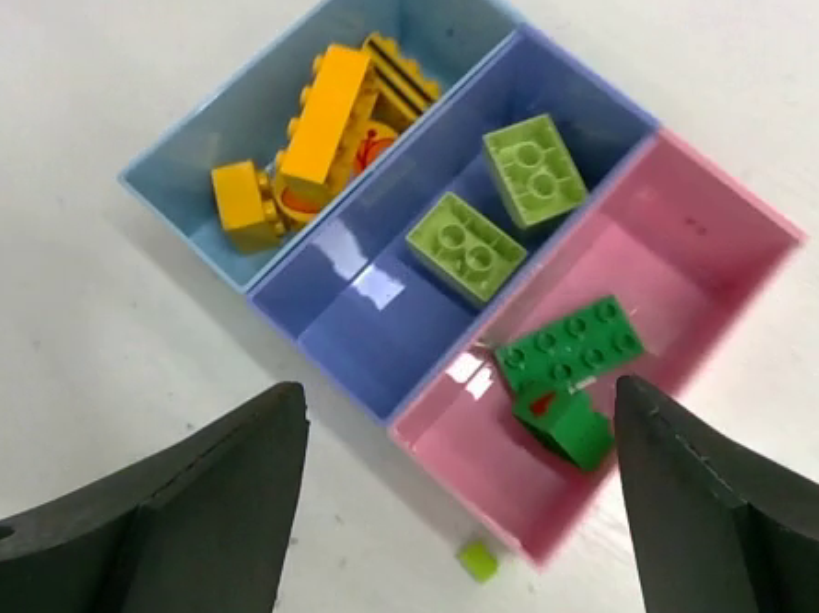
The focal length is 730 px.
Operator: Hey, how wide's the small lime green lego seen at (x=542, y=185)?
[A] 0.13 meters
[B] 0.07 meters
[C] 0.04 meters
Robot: [C]
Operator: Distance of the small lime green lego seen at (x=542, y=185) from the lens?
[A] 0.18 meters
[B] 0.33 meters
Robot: [B]
